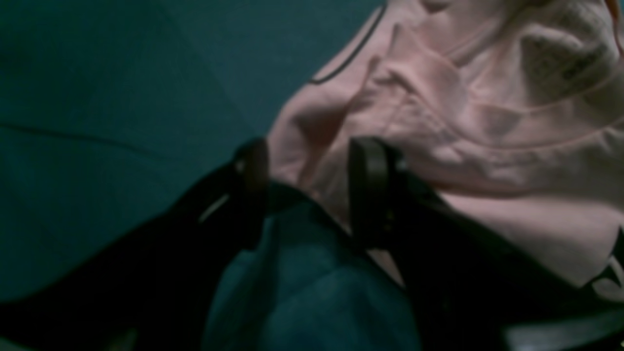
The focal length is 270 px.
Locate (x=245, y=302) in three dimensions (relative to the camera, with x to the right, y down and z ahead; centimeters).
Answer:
(-4.5, 7.8, 16.6)

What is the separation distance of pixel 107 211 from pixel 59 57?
3.89 inches

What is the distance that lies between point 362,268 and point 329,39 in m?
0.146

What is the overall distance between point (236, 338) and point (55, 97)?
0.186 m

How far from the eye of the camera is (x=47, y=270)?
0.160 meters

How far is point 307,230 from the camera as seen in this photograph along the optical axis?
16.9 cm

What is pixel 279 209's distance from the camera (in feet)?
0.551

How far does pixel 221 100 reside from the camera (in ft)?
0.535

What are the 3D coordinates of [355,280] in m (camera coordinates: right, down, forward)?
(0.024, 0.065, 0.169)

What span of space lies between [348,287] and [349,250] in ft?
0.077

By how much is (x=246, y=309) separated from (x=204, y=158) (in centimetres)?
9.8

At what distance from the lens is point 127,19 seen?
0.160m

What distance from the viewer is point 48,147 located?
159 mm

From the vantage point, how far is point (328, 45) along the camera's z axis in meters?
0.165

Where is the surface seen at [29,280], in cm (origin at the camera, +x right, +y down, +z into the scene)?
(-17.8, 6.3, 16.0)

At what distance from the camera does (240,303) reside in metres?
0.166

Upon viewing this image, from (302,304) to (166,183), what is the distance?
0.113m

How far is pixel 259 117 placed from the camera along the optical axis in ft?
0.541
